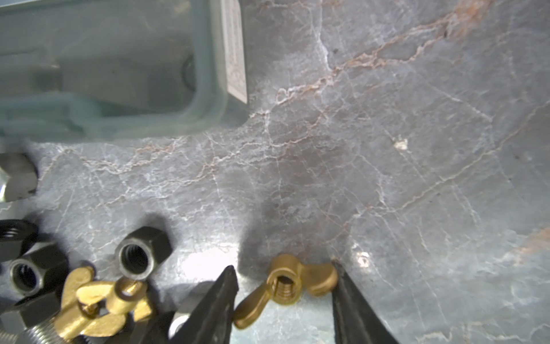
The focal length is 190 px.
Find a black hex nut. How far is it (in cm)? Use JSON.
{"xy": [142, 252], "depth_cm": 10.2}
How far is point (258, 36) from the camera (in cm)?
8.8
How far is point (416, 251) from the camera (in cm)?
9.3
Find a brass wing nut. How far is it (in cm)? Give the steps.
Position in the image: (293, 276)
Endpoints: (244, 299), (330, 263)
Size in the image = √((330 - 244)² + (299 - 263)²) = 93 px
Real size ≈ 4.2 cm
Distance = focal length × real size / size in the image = 190 × 4.2 / 93 = 8.6 cm
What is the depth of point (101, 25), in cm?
9.5
